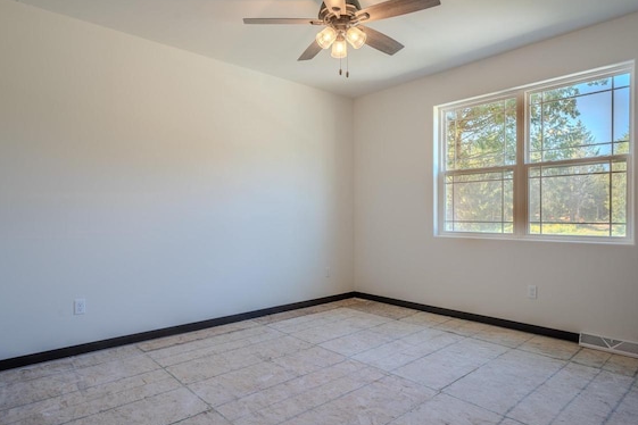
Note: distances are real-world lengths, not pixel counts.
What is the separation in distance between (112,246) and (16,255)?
633 millimetres

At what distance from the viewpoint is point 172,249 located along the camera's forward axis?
11.5 feet

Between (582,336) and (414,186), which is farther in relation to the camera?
(414,186)

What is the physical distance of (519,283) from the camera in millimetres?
3633

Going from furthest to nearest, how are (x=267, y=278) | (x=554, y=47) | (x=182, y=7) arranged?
(x=267, y=278) → (x=554, y=47) → (x=182, y=7)

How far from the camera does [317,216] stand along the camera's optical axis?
475 centimetres

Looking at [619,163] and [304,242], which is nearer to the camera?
[619,163]

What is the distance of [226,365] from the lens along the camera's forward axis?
9.12 feet

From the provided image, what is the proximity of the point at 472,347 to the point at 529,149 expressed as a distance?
1919 millimetres

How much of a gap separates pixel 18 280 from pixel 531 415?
3480 mm

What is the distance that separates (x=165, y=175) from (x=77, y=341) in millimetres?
1534

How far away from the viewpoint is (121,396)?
2302 mm

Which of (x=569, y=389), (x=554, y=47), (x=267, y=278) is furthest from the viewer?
(x=267, y=278)

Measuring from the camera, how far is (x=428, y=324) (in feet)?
12.6

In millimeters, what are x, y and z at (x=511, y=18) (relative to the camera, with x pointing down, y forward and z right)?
(-1520, 3031, 1507)

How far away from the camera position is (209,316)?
373 centimetres

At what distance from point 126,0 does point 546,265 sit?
4032mm

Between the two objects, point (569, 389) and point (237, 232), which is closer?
point (569, 389)

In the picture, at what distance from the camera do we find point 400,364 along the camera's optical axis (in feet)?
9.23

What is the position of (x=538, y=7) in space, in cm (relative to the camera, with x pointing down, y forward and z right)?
(-152, 287, 163)

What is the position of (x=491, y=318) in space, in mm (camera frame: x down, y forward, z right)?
(1065, 3810, 1727)

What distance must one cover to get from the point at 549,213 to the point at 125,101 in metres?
3.89

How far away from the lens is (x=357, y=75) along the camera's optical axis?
426 centimetres
